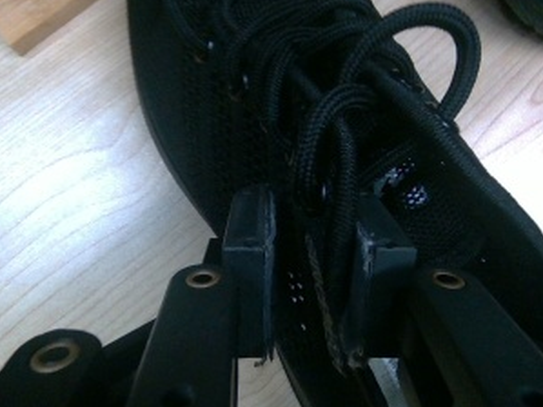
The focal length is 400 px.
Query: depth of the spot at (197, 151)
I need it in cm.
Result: 15.6 cm.
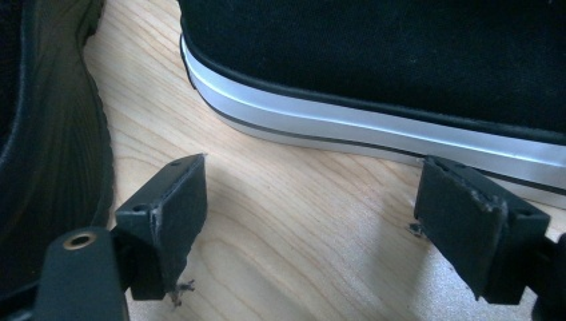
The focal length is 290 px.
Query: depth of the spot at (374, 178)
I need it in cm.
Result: 10.8 cm.
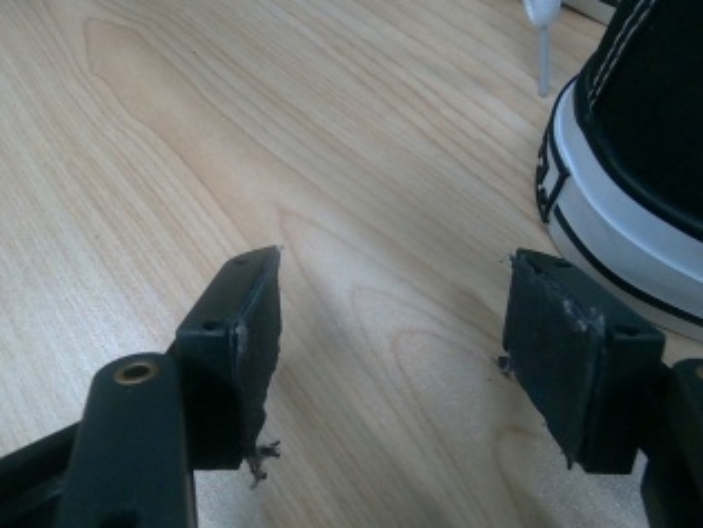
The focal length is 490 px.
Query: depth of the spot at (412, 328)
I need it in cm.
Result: 11.2 cm.
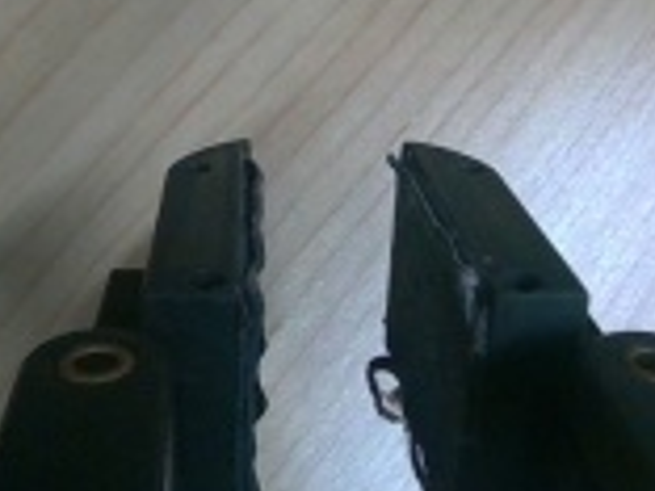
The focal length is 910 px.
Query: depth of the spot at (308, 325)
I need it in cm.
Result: 14.1 cm.
